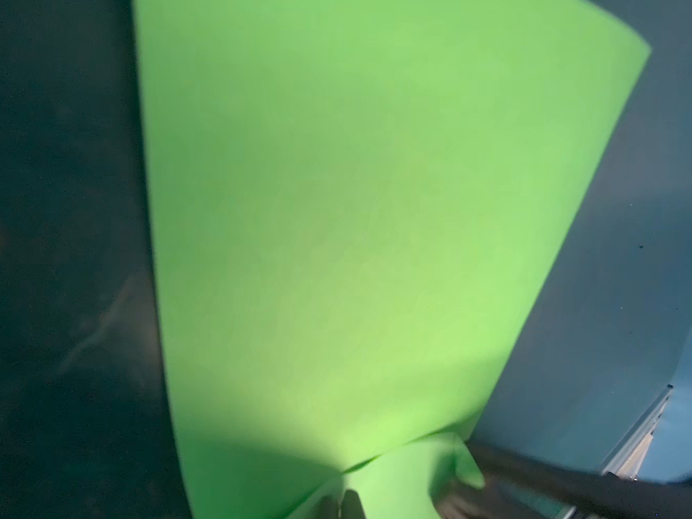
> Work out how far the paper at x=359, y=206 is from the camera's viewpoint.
6.6 cm.
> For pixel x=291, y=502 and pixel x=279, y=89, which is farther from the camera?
Pixel x=291, y=502.
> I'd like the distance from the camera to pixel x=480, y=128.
7.6 cm.
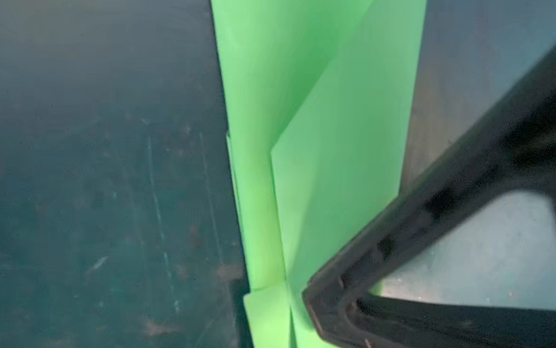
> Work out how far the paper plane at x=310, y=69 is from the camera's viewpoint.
11.1 cm.
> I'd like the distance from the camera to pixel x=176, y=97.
10.1 cm.
